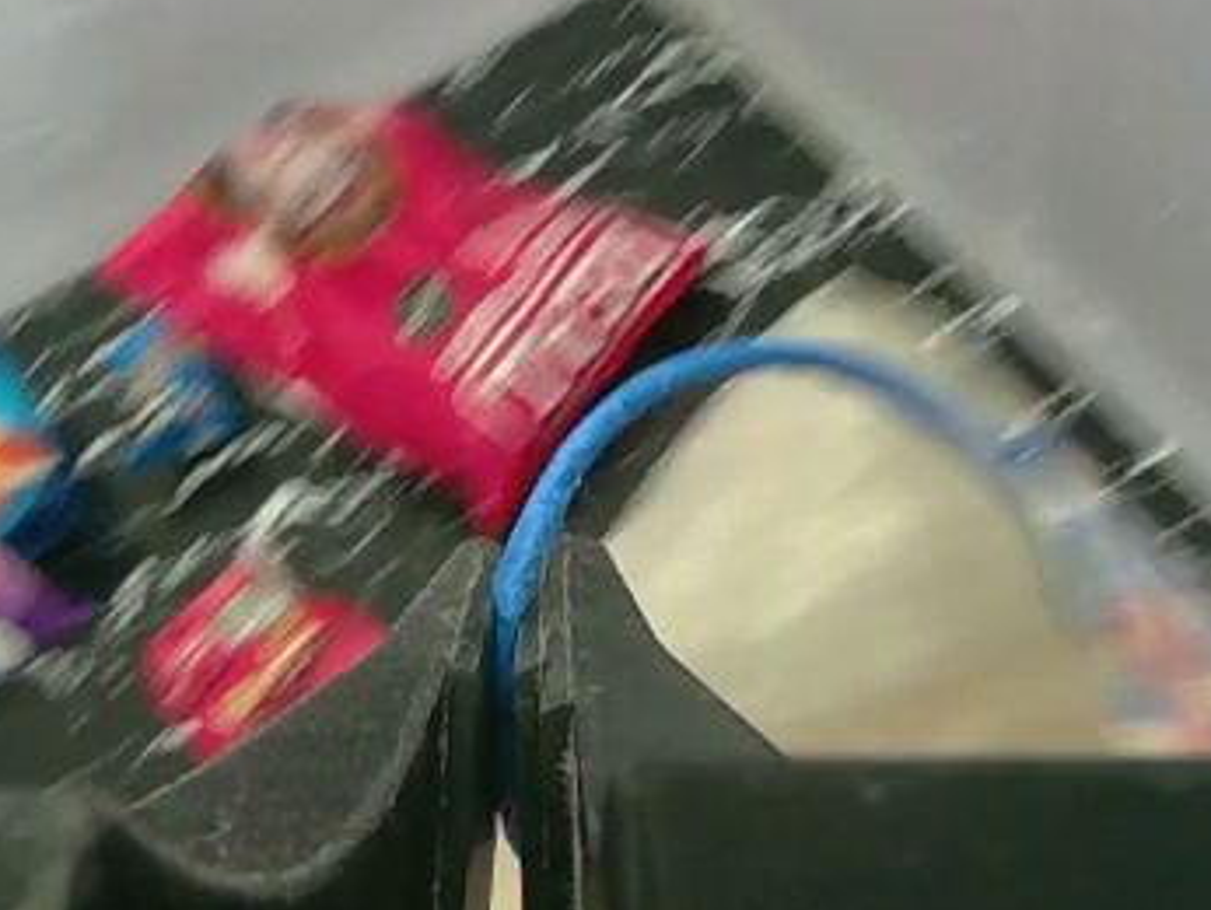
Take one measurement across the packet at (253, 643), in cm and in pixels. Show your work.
Real size ≈ 8.7 cm
Opposite edges: (166, 712), (320, 591)
Size in the image = √((320 - 166)² + (712 - 591)²) = 196 px
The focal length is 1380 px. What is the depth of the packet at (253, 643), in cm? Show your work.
Depth = focal length × real size / size in the image = 1380 × 8.7 / 196 = 61.3 cm
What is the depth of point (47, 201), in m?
0.837
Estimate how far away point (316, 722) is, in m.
0.094
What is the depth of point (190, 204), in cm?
66.3
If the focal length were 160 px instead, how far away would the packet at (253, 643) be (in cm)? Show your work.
Depth = focal length × real size / size in the image = 160 × 8.7 / 196 = 7.1 cm
